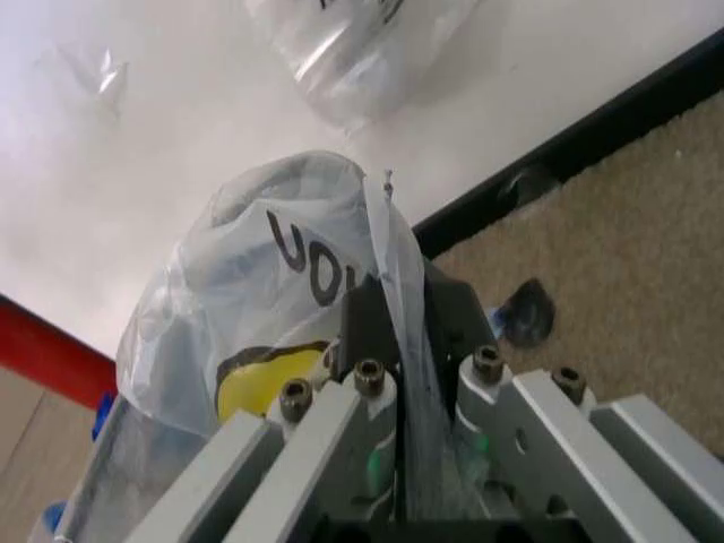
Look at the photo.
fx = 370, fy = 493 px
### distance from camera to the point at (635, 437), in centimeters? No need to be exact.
Somewhere near 7 cm.

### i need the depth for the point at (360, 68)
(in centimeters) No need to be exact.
About 34 cm from the camera.

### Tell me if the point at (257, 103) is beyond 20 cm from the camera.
Yes.

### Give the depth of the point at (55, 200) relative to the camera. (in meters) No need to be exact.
It's roughly 0.49 m from the lens.

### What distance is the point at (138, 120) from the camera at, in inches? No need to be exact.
Roughly 17 in from the viewpoint.

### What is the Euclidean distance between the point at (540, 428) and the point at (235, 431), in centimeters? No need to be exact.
Just about 6 cm.

